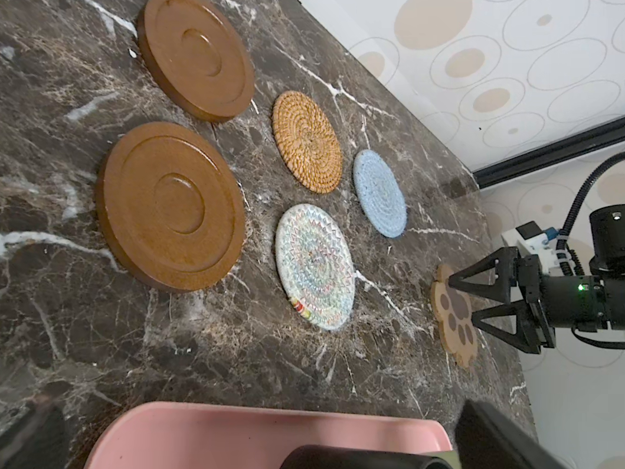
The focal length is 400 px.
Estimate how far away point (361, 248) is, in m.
0.430
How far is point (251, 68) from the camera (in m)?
0.367
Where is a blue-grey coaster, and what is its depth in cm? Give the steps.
Pixel: (376, 183)
Opposite edges: (360, 151), (398, 236)
Span in the image = √((398 − 360)² + (236 − 151)²) = 93 px
Actual span ≈ 10.6 cm
Depth = focal length × actual span / span in the image = 400 × 10.6 / 93 = 45.6 cm
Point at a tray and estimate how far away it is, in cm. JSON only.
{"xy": [175, 452], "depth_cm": 22.1}
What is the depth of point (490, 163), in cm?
86.7
